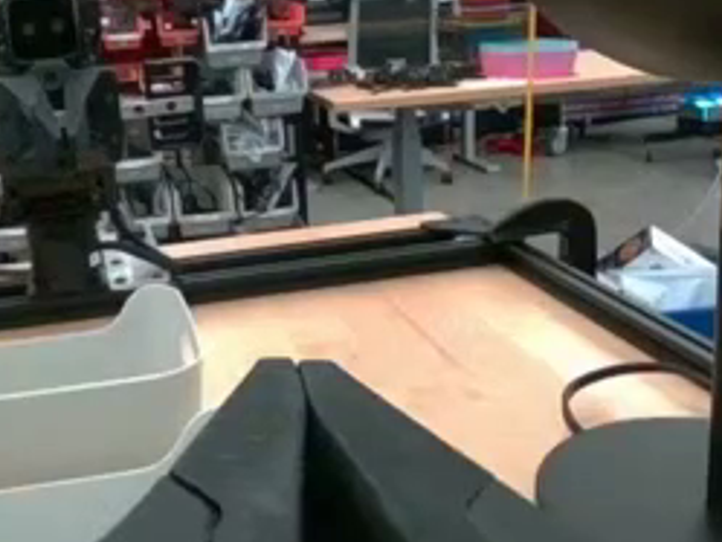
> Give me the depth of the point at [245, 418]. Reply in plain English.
The point at [245, 418] has a depth from the camera of 8.6 cm.
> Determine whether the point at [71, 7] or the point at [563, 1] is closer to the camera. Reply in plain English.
In this photo, of the point at [71, 7] and the point at [563, 1], the one closer to the camera is the point at [563, 1].
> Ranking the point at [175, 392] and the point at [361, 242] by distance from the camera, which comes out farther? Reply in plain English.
Measured from the camera, the farther of the point at [175, 392] and the point at [361, 242] is the point at [361, 242].
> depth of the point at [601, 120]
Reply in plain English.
The point at [601, 120] appears at a camera distance of 472.7 cm.
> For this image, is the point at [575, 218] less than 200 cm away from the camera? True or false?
true
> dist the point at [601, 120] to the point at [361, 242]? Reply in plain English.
The point at [601, 120] and the point at [361, 242] sit about 410.5 cm from each other.
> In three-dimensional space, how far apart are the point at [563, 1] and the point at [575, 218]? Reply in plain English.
The direct distance between the point at [563, 1] and the point at [575, 218] works out to 52.9 cm.
